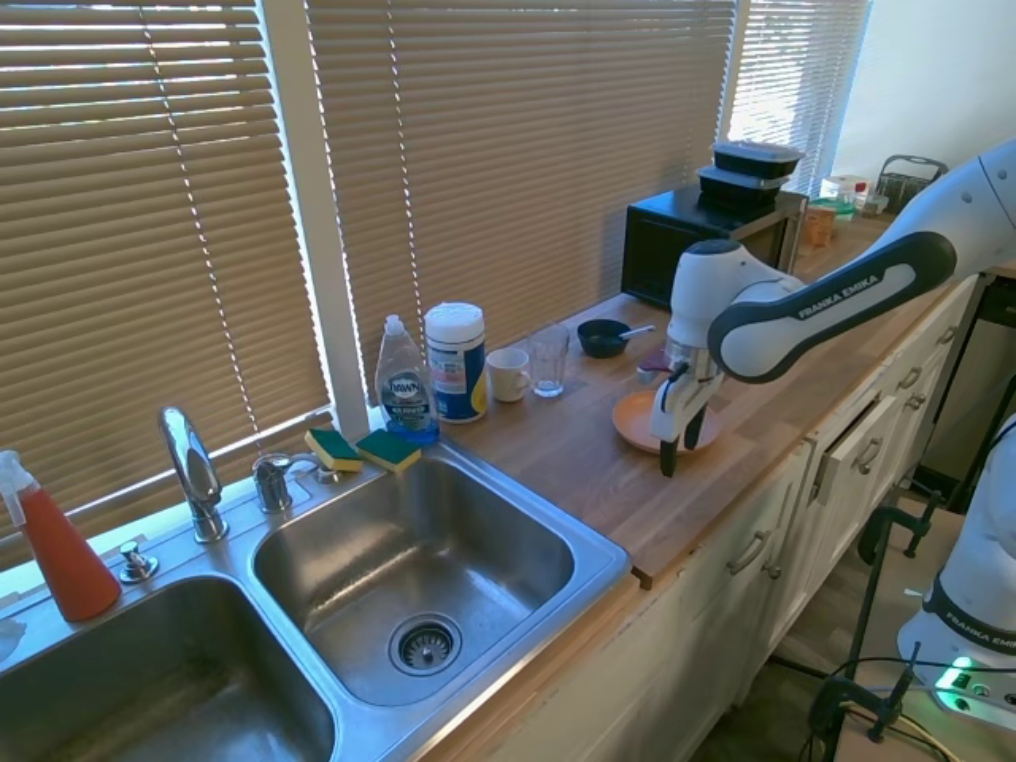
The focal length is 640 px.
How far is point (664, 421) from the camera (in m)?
0.862
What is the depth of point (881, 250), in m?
0.648
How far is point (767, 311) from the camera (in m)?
0.708
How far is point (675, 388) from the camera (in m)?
0.854
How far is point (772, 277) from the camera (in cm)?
79.0
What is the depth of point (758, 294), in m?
0.760
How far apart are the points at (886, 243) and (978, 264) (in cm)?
8.8
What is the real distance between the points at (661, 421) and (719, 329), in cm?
17.1
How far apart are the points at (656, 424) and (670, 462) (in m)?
0.104
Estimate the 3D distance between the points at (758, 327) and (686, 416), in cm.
21.7
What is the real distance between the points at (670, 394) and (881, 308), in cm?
27.2
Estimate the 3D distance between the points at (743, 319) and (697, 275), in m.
0.110
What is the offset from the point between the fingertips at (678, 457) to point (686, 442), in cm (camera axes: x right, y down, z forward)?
2.0, -2.2, 2.7
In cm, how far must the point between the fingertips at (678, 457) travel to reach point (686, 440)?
4.1
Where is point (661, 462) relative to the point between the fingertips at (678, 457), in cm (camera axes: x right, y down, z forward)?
-3.7, 0.2, -4.1
